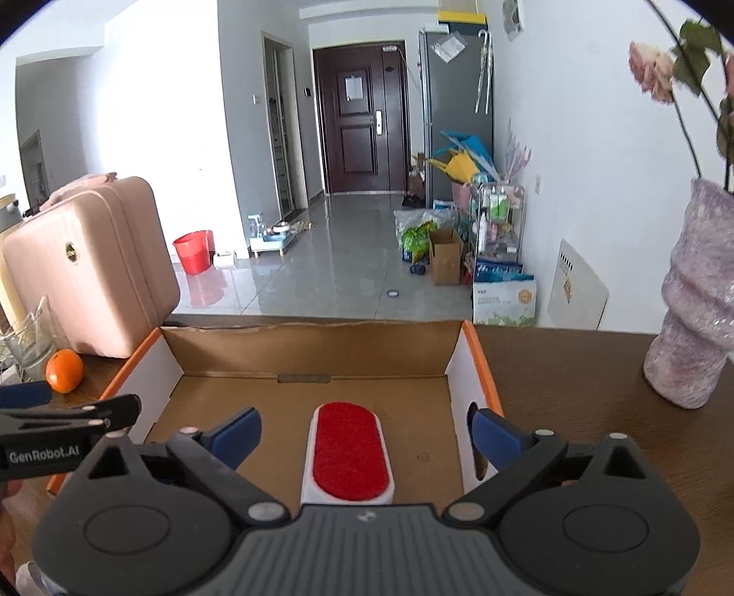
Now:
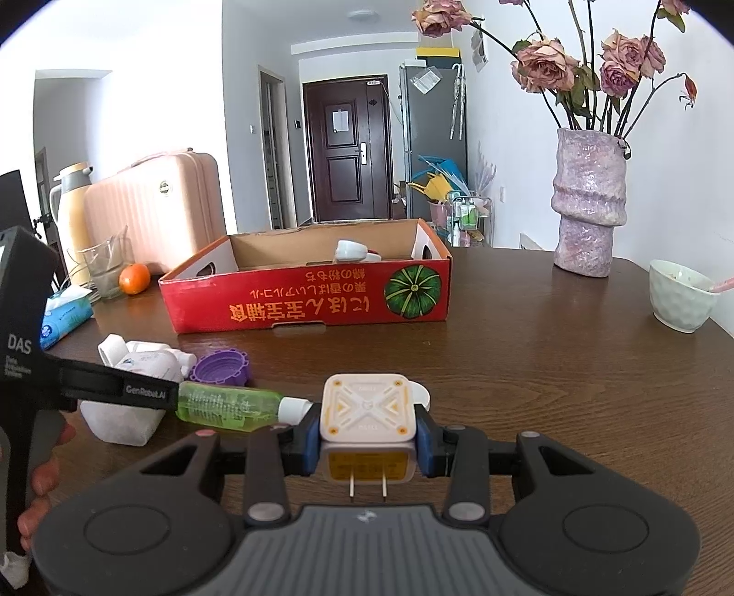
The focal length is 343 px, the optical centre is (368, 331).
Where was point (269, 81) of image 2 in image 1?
[275, 47]
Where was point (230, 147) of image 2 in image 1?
[229, 123]
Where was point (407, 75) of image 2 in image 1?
[427, 42]
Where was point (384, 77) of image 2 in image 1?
[401, 42]
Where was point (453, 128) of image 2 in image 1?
[478, 100]
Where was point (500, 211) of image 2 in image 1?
[534, 204]
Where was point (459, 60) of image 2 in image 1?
[486, 27]
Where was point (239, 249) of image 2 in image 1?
[180, 349]
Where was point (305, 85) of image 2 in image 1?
[316, 51]
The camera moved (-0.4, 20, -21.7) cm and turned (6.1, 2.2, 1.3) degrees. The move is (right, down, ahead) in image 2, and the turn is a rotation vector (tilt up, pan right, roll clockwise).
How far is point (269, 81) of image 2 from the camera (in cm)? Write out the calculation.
In image 1: (275, 47)
Lens distortion: too large to triangulate
Estimated depth ≈ 304.4 cm
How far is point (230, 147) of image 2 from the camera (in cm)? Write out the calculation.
In image 1: (229, 123)
Lens distortion: too large to triangulate
Estimated depth ≈ 243.6 cm
